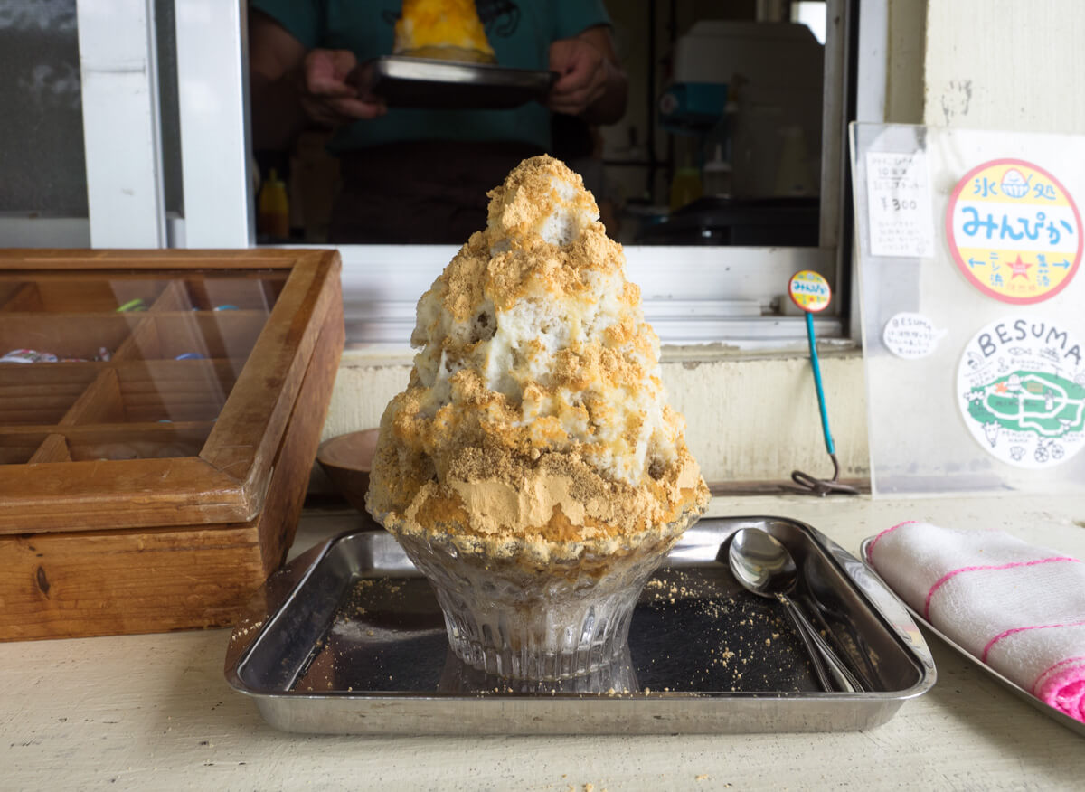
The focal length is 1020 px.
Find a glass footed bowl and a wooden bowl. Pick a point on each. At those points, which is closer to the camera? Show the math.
Glass footed bowl: pixel (537, 603), depth ≈ 41.9 cm
Wooden bowl: pixel (349, 463), depth ≈ 63.8 cm
Compare the depths: 41.9 < 63.8
Closer to the camera: glass footed bowl
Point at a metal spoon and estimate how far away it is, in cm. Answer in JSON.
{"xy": [777, 585], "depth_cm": 52.2}
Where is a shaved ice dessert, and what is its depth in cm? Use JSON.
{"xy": [536, 438], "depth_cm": 40.1}
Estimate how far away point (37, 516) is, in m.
0.452
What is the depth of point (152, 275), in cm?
63.6
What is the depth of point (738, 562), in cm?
54.1
